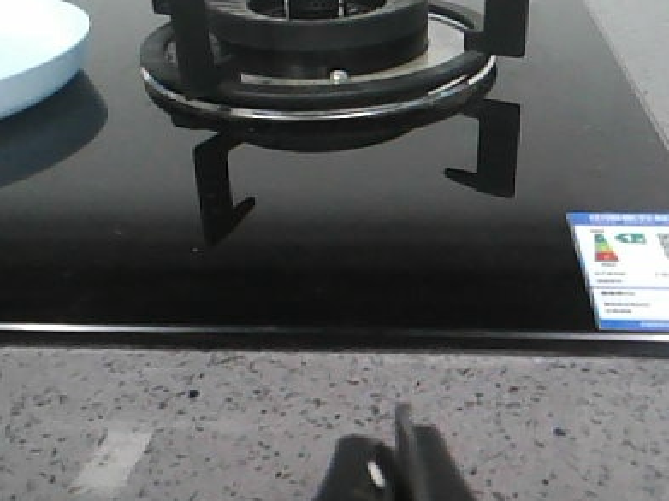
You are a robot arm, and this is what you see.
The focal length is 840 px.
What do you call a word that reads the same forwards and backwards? A palindrome
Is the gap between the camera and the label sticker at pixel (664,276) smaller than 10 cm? no
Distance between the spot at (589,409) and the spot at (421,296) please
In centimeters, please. 5.8 cm
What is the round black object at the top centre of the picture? A gas stove burner
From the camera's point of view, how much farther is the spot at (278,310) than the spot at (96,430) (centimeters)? 3.2 cm
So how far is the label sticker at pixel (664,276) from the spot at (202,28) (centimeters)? 21.1 cm
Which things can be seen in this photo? A black gas stove with a burner, an energy label, part of a pale blue dish, a speckled grey counter and the dark tip of a gripper.
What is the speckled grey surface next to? The front edge of the black stovetop
